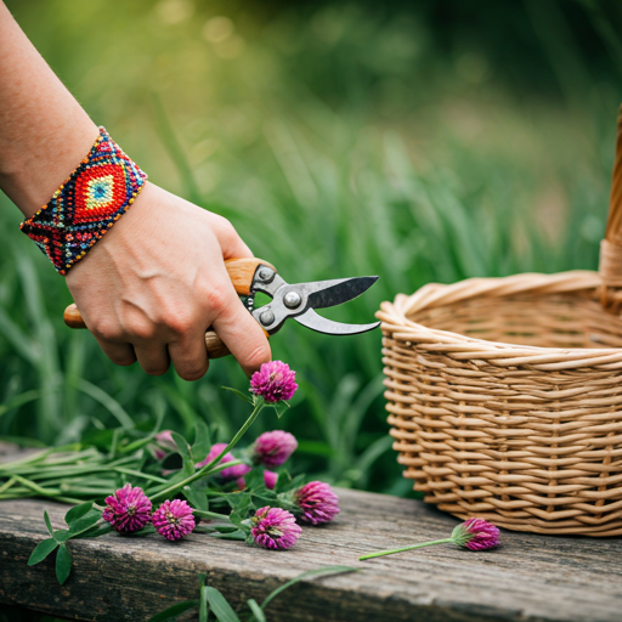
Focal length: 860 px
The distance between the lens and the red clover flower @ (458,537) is 49.3 cm.
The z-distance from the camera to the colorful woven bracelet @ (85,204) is 48.5 cm.
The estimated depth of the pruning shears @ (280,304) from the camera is 52.2 cm.
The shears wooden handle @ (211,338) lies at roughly 52.1 cm from the camera.
